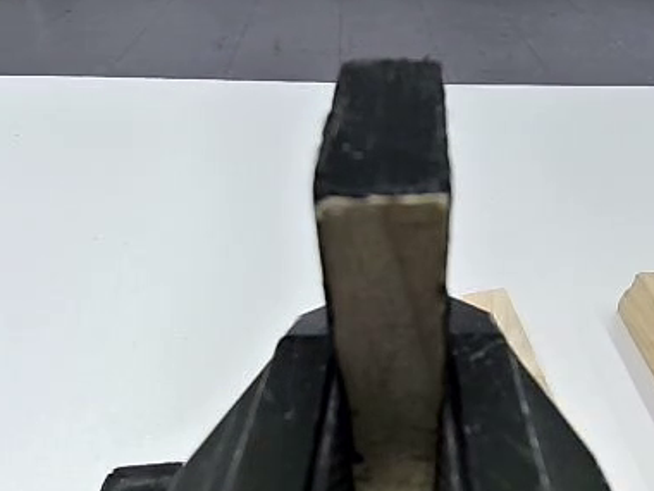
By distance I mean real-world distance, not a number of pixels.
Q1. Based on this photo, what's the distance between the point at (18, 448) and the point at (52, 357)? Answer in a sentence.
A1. The point at (18, 448) and the point at (52, 357) are 1.7 inches apart.

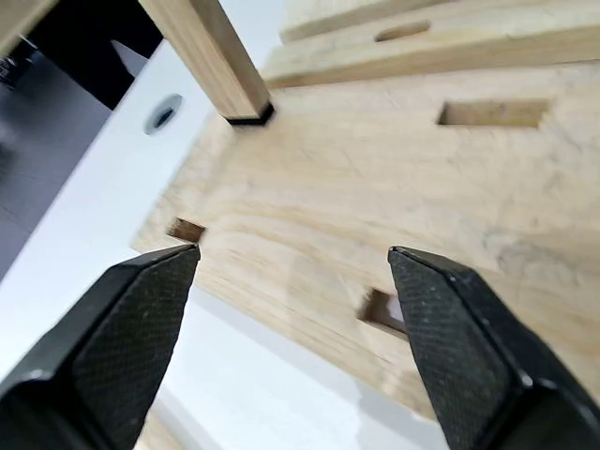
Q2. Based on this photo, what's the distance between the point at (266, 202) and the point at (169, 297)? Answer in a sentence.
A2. The point at (266, 202) and the point at (169, 297) are 3.7 inches apart.

